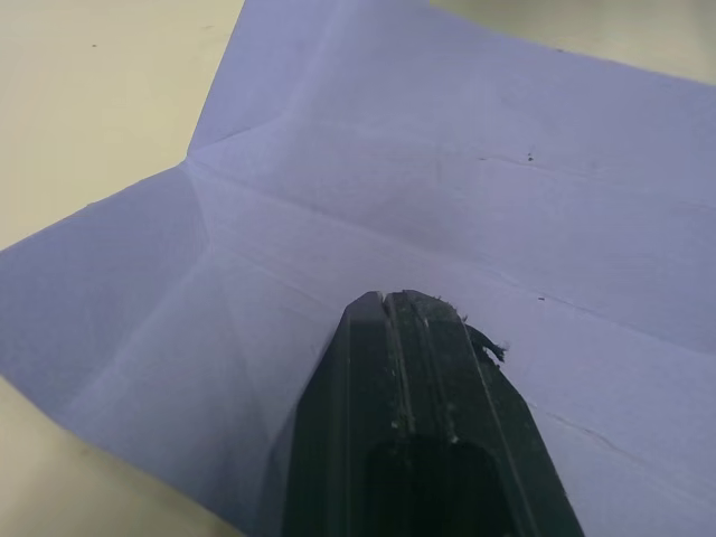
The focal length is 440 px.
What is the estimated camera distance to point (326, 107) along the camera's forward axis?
5.05 inches

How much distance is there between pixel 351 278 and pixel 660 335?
2.74 inches

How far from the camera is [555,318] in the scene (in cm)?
9.8

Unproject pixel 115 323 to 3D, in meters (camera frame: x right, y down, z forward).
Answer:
(-0.049, 0.011, 0.087)

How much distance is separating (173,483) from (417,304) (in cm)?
5.1

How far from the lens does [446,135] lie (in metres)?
0.124

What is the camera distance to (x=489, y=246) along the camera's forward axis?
0.108 meters

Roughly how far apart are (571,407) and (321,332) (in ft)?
0.171

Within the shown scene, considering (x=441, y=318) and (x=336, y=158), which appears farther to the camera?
(x=336, y=158)

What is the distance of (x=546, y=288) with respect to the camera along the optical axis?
0.103 meters

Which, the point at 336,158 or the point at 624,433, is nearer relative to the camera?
the point at 624,433

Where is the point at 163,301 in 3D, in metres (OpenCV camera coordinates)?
(-0.043, 0.007, 0.096)

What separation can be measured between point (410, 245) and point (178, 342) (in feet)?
0.190

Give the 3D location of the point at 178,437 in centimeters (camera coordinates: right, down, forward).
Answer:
(-3.2, 3.0, 7.8)

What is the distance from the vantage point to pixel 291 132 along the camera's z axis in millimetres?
125

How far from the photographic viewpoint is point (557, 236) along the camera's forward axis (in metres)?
0.108

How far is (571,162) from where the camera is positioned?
0.383 feet

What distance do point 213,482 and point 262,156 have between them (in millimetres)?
82

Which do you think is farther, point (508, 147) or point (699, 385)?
point (508, 147)

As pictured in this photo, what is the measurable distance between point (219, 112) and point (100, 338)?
7.1 centimetres

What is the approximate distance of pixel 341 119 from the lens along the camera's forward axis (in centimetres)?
12.8
